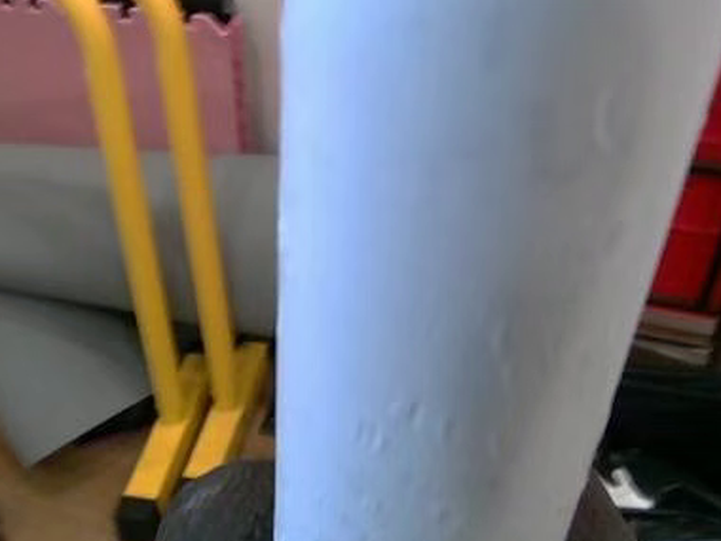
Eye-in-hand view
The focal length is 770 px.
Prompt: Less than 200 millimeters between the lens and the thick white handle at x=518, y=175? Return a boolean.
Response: true

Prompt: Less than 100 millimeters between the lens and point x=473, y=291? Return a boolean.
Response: true

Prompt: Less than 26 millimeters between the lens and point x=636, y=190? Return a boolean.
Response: false

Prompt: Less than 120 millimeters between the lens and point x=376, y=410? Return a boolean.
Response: true

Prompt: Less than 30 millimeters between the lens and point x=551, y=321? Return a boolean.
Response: false

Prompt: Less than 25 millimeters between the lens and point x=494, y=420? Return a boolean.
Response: false

